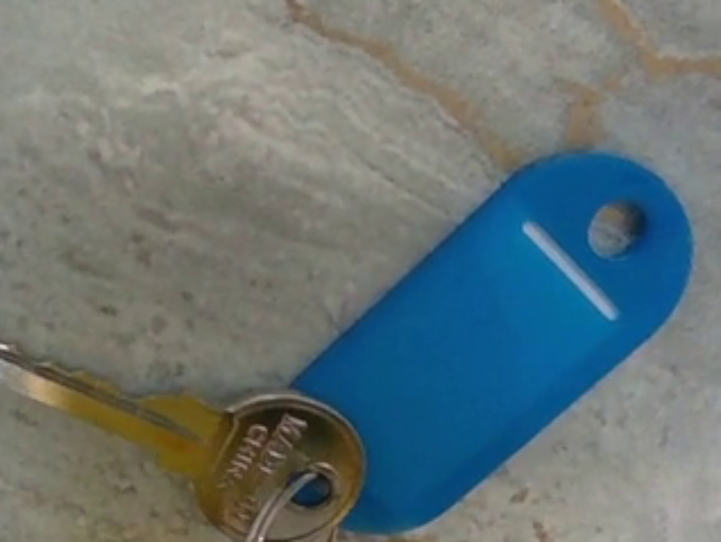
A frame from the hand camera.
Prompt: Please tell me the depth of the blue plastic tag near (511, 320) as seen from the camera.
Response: 88 mm, roughly.

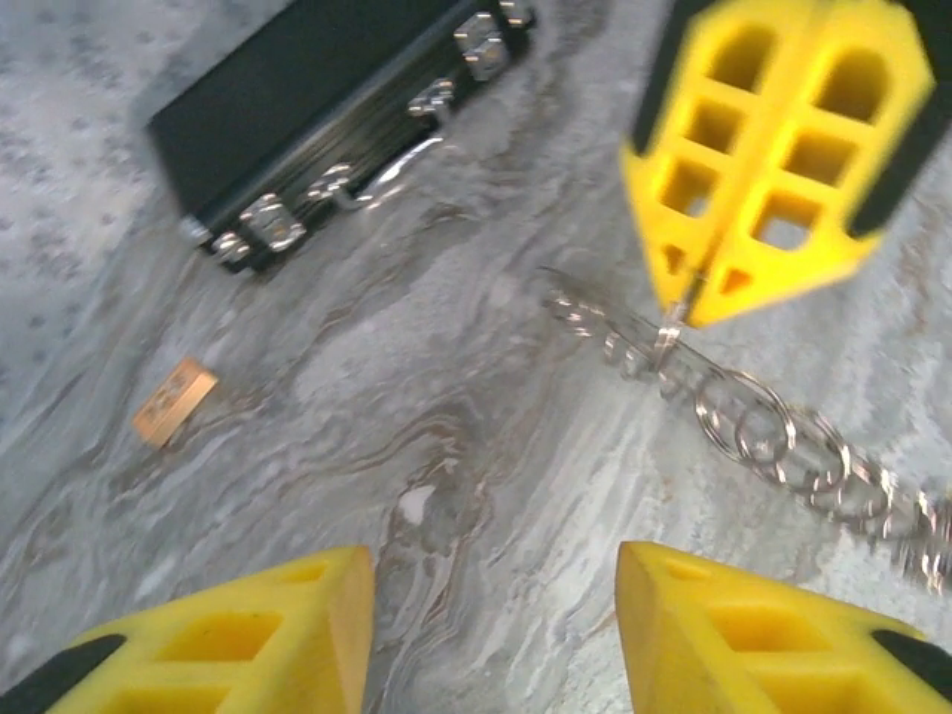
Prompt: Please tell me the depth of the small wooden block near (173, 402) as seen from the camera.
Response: 401 mm, roughly.

